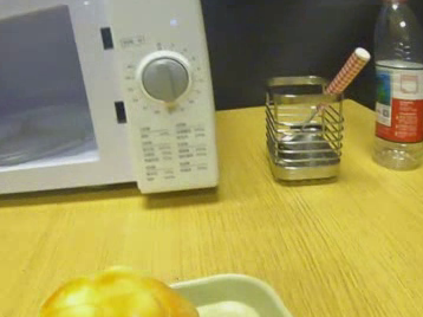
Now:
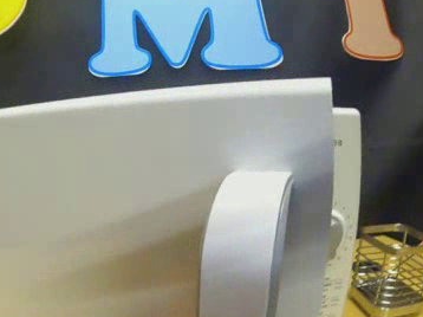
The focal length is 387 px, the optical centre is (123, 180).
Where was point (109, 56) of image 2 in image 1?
out of view
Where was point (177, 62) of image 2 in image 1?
out of view
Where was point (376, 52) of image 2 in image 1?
out of view
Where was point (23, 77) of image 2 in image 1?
out of view
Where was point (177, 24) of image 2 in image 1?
out of view
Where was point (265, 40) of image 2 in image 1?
out of view
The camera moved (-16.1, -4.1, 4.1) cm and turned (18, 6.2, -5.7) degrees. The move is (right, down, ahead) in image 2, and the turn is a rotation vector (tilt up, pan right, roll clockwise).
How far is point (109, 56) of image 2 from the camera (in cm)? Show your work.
Match in image 1: out of view, so can't triangulate
Depth by eye ≈ 63.1 cm
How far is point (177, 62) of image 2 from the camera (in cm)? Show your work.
Match in image 1: out of view, so can't triangulate
Depth by eye ≈ 61.9 cm
